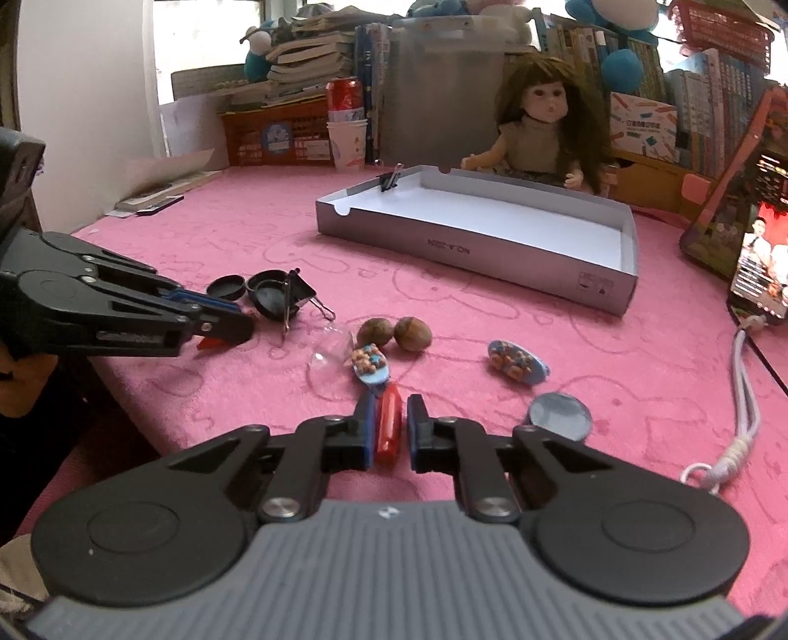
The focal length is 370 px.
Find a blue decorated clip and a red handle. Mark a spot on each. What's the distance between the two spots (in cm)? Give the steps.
Blue decorated clip: at (369, 366), depth ≈ 18.9 cm
Red handle: at (387, 424), depth ≈ 14.2 cm
Offset in the image plane ≈ 1.9 cm
Depth offset = 18.9 - 14.2 = 4.7 cm
Straight-line distance = √(offset in the image plane² + depth offset²) = √(1.9² + 4.7²) = 5.1 cm
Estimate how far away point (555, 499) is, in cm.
5.6
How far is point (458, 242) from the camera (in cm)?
29.0
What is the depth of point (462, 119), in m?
0.576
